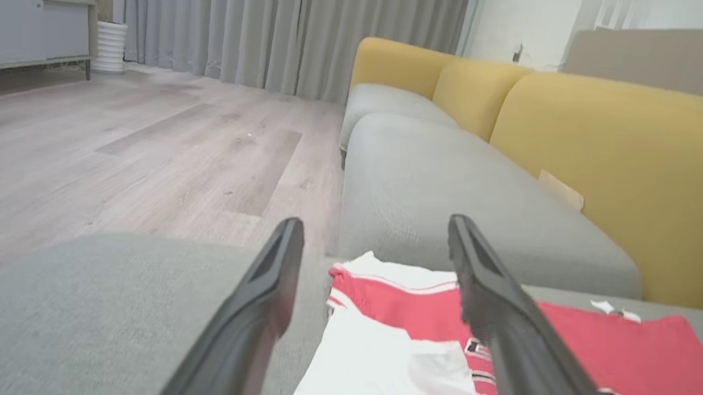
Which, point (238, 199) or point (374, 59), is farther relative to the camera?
point (374, 59)

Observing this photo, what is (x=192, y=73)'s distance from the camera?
365.3 centimetres

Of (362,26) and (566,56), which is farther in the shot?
(362,26)

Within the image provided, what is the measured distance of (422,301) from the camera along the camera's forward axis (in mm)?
377

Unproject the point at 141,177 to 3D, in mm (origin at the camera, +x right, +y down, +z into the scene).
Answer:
(-761, -72, 1394)

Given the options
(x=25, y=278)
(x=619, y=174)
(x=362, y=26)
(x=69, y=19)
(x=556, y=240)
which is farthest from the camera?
(x=362, y=26)

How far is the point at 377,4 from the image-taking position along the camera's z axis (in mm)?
3434

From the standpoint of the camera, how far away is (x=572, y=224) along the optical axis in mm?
783

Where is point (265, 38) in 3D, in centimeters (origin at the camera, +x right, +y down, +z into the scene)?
(-79.6, -148.5, 351.5)

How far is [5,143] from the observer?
142.2cm

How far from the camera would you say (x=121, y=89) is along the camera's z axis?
252.1cm

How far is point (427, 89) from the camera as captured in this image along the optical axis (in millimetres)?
2805

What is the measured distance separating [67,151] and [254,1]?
8.280 ft

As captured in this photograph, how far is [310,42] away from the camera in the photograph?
354.9 cm

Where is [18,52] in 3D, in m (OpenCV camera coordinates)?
(-1.710, -0.746, 1.933)

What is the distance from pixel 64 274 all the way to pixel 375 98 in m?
1.814

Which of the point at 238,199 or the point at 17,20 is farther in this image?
the point at 17,20

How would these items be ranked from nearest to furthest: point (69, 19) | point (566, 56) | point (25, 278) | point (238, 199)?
point (25, 278) < point (238, 199) < point (566, 56) < point (69, 19)

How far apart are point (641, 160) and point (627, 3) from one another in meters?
1.318

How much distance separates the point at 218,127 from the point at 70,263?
1912 mm

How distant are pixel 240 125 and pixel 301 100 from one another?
52.20 inches

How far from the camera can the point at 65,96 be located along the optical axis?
212.1 cm

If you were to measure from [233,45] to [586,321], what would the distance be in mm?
3763
